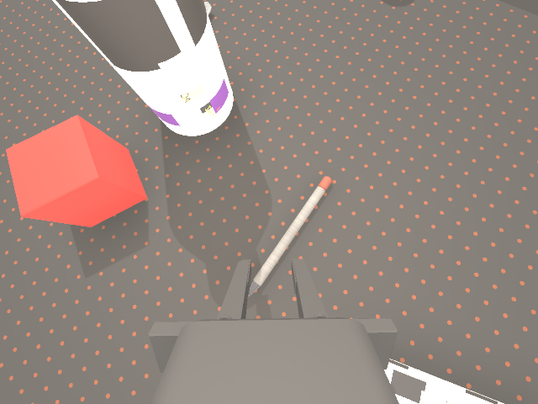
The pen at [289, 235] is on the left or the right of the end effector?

Right

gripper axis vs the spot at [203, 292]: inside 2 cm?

No

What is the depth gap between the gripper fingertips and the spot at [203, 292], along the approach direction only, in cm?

1.3 cm

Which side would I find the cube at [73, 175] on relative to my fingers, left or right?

Left

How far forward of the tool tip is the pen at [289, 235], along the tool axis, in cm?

2.7 cm

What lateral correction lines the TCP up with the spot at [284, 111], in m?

0.012 m right

